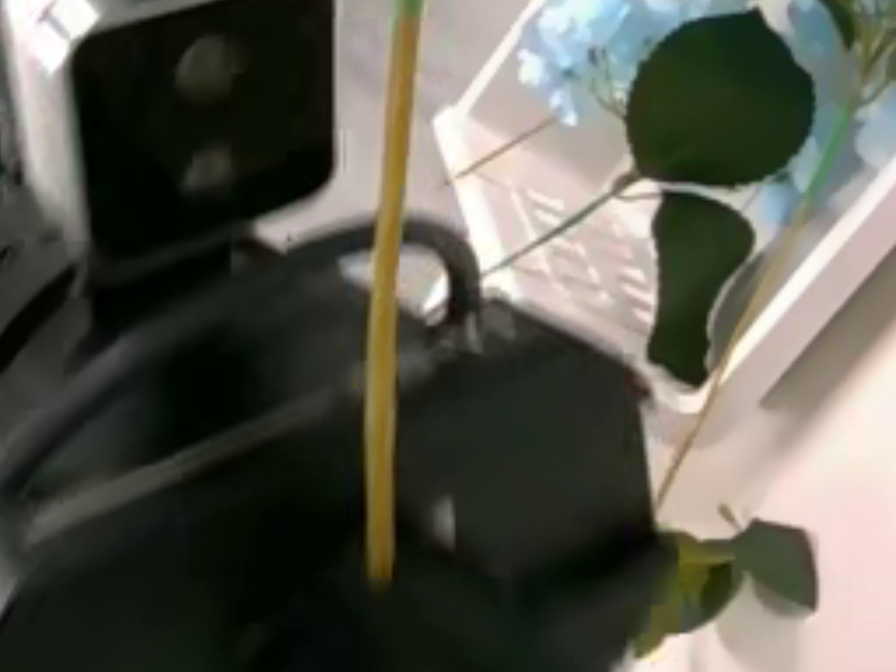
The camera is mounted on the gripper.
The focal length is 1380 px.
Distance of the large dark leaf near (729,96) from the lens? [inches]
25

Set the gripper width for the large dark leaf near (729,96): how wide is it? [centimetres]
9

